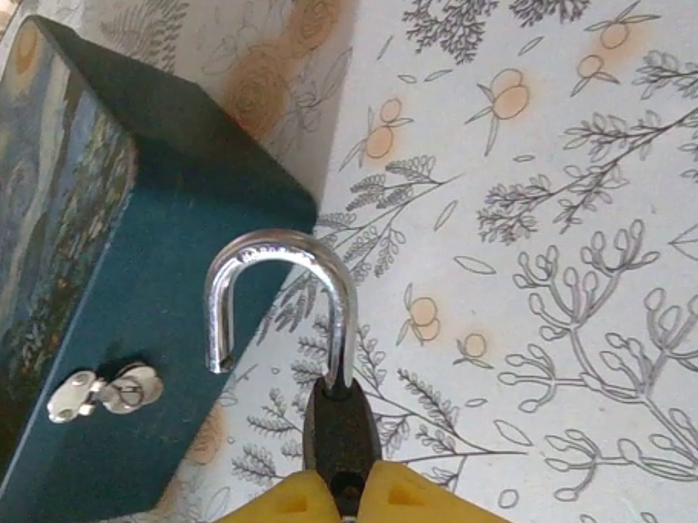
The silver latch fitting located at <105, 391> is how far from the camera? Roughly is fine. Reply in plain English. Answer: Looking through the camera, the silver latch fitting located at <105, 391> is about 8 inches away.
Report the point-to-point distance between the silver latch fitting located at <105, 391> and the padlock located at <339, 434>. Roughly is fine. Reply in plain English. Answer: Going straight from the silver latch fitting located at <105, 391> to the padlock located at <339, 434> covers 5 inches.
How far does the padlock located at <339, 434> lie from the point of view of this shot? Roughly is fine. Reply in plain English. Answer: In this image, the depth of the padlock located at <339, 434> is roughly 4 inches.
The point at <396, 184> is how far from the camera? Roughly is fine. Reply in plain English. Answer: The point at <396, 184> is at a depth of 8 inches.
